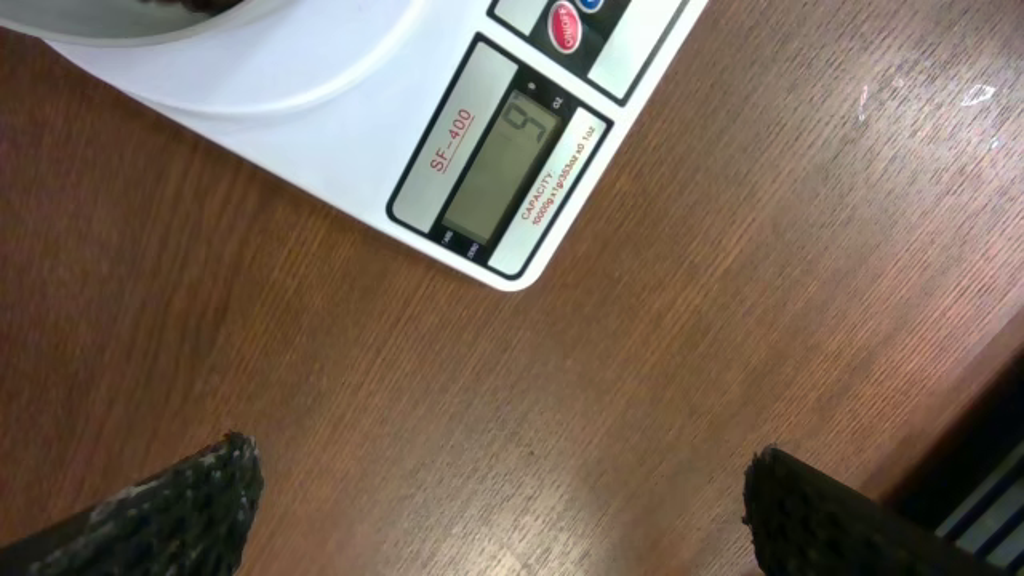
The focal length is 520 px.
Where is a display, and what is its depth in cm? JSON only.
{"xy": [524, 128], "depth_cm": 17.9}
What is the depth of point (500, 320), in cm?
21.8
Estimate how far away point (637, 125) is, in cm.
19.9
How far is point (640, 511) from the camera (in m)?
0.250
